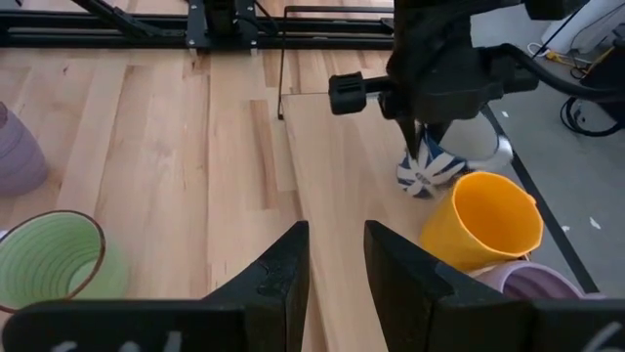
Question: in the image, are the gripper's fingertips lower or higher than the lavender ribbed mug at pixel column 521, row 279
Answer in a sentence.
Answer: The gripper's fingertips are higher in the image.

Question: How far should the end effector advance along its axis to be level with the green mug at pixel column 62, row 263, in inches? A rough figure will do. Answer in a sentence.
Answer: Looking down the gripper's axis, the fingertips are behind the green mug at pixel column 62, row 263 by 7 inches.

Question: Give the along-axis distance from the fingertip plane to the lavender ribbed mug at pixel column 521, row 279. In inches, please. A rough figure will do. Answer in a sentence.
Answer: The remaining forward travel before the fingers are even with the lavender ribbed mug at pixel column 521, row 279 is 5 inches.

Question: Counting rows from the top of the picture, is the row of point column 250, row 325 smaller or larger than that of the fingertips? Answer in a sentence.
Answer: The row number is larger for point column 250, row 325.

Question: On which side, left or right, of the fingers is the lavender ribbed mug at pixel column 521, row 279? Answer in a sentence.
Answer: Measured against the claw, the lavender ribbed mug at pixel column 521, row 279 lies right.

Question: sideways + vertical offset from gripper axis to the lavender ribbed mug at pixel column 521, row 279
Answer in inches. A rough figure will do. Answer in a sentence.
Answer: It's 7 inches to the right and 5 inches down in the gripper's frame.

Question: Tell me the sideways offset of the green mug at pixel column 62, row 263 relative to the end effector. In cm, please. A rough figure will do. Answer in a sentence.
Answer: For the fingers to line up with the green mug at pixel column 62, row 263, the hand should shift 26 centimetres to the left.

